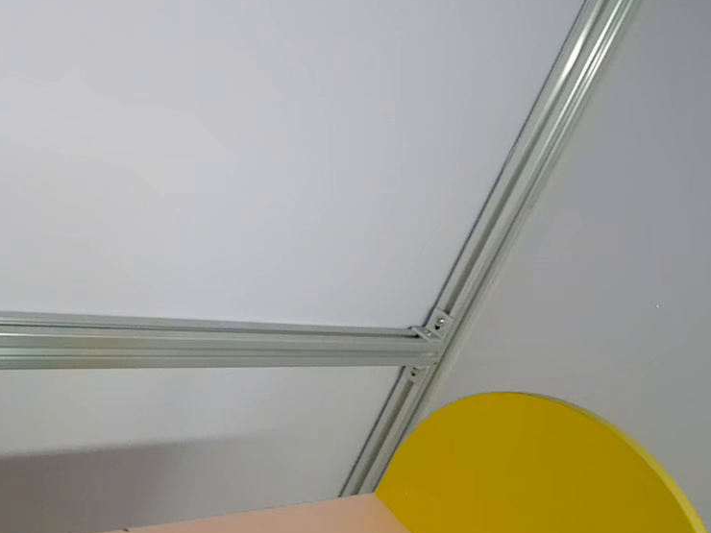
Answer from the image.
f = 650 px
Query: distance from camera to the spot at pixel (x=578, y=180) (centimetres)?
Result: 79.4
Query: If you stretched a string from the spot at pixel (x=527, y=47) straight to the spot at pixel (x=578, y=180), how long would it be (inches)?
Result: 5.8
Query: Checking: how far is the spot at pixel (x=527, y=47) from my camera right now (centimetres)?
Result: 73.3
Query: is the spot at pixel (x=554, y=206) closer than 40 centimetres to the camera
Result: no
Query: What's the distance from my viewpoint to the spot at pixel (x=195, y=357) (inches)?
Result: 22.2
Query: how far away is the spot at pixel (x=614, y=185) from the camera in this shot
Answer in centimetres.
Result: 77.1
